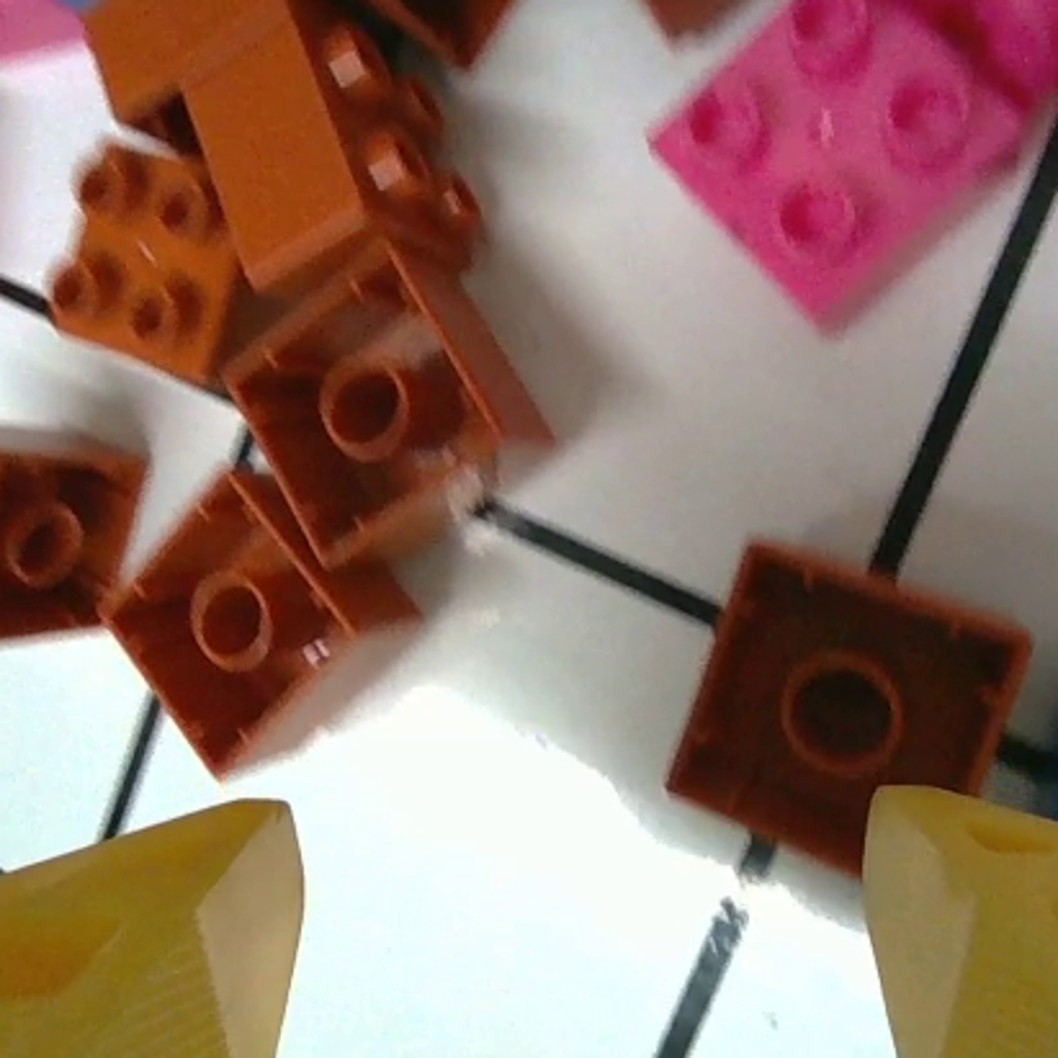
For a 1.6 centimeters opening, is the pink brick at (845, 129) narrow enough?
no
I need the actual distance from the pink brick at (845, 129) to the orange-brown brick at (9, 521), not the on-screen one. Answer in centimetres.
13.3 centimeters
Which sits closer to the camera, the pink brick at (845, 129) or the orange-brown brick at (9, 521), in this frame?
the pink brick
